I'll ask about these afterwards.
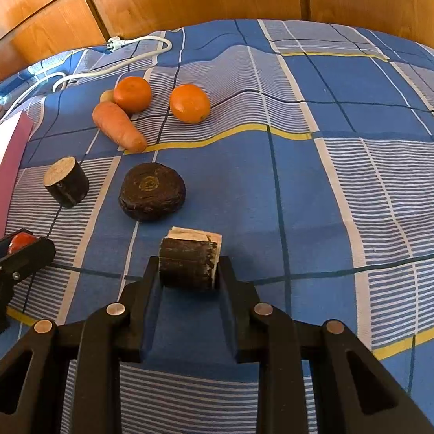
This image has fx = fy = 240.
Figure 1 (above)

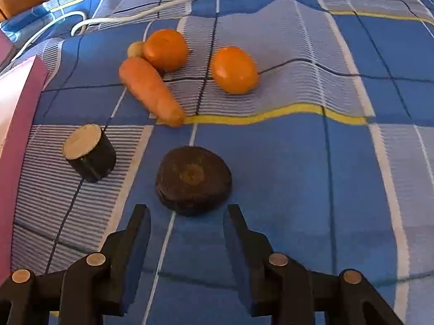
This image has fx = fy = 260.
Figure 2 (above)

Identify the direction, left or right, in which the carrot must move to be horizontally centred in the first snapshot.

Right.

